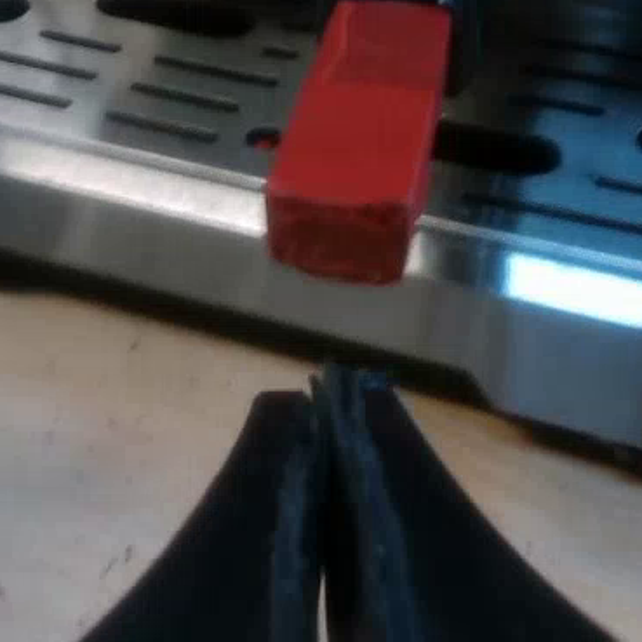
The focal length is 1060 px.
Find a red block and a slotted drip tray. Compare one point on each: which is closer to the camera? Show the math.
Red block: at (350, 173), depth: about 14.7 cm
Slotted drip tray: at (599, 136), depth: about 30.2 cm
Comparison: 14.7 < 30.2
Closer: red block
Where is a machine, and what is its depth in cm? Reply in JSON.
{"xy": [49, 66], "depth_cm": 33.9}
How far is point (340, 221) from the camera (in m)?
0.146
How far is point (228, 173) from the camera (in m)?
0.298
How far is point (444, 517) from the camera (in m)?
0.085
